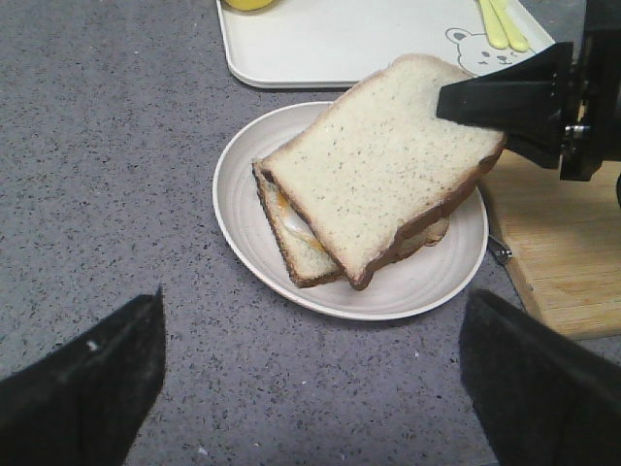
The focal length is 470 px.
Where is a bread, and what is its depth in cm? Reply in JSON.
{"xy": [378, 169], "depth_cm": 29.0}
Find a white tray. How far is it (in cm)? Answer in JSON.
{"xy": [292, 43], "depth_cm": 49.0}
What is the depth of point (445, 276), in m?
0.329
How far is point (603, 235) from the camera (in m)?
0.369
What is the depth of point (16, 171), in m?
0.340
